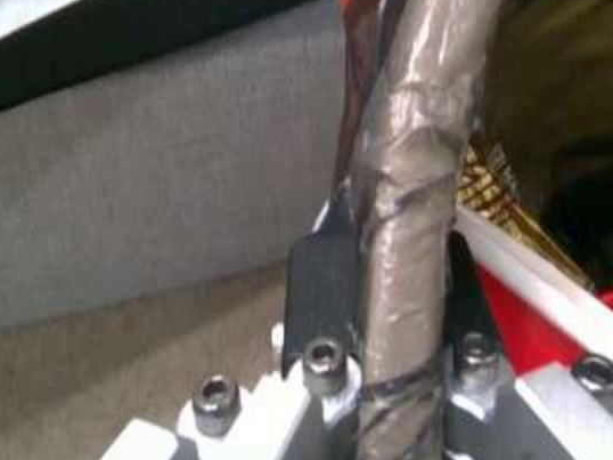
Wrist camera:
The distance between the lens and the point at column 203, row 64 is 38.2 cm.
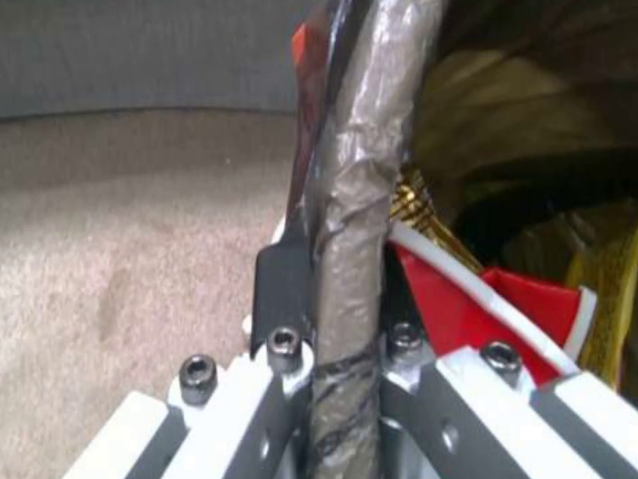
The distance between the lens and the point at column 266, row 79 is 62.0 cm.
